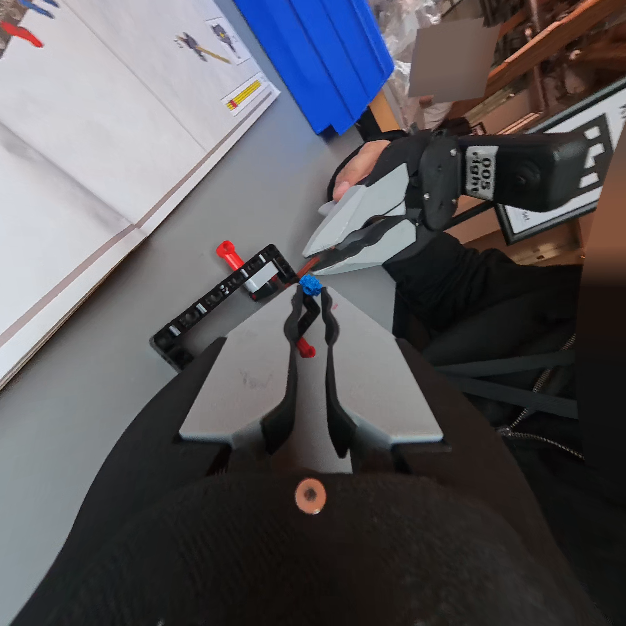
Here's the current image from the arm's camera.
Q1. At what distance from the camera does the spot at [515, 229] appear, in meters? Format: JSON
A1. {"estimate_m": 0.700}

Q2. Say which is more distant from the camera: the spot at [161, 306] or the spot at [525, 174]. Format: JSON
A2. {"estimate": "spot at [525, 174]"}

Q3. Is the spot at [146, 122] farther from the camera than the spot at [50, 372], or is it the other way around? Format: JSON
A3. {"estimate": "spot at [146, 122]"}

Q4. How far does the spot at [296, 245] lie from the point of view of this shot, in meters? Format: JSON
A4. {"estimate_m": 0.232}

